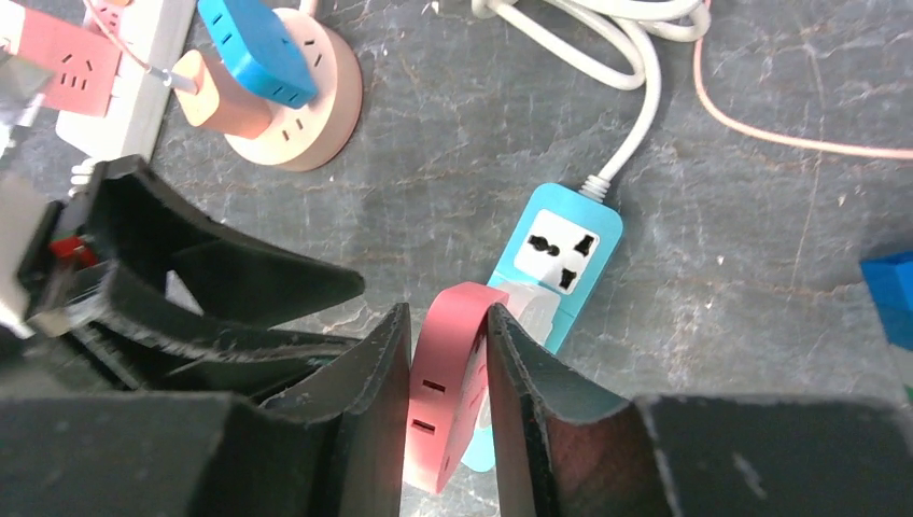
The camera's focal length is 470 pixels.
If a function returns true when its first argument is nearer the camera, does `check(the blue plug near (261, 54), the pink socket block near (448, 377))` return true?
No
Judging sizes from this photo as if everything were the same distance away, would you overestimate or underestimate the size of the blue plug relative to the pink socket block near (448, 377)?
Underestimate
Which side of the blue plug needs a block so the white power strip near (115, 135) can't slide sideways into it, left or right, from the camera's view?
Left
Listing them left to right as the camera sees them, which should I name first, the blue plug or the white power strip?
The white power strip
